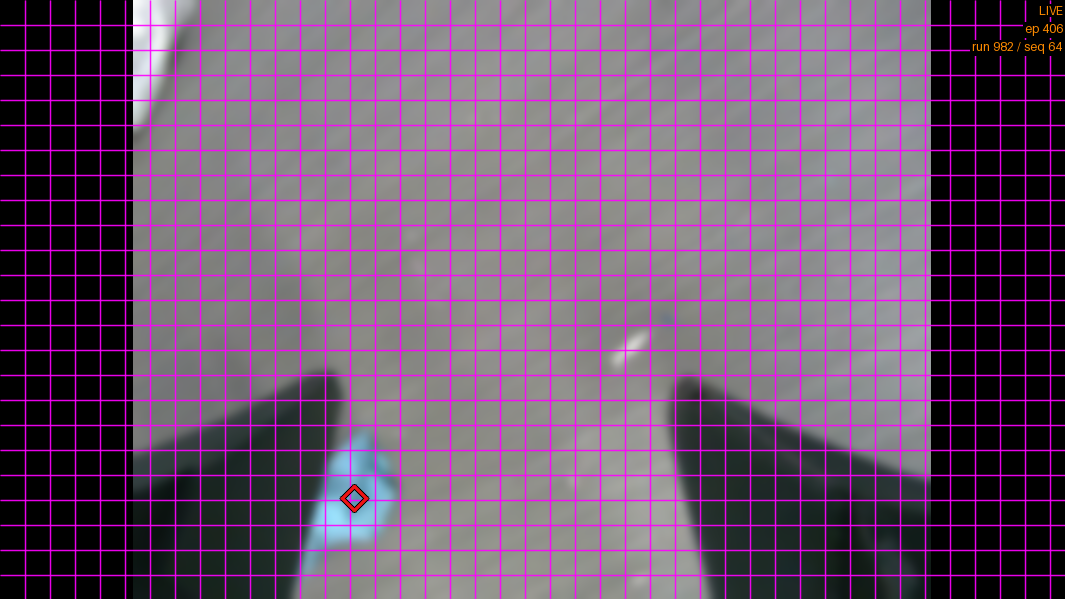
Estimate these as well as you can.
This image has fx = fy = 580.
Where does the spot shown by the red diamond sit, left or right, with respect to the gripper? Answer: left
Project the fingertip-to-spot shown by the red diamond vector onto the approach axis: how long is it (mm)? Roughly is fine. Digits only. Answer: 75
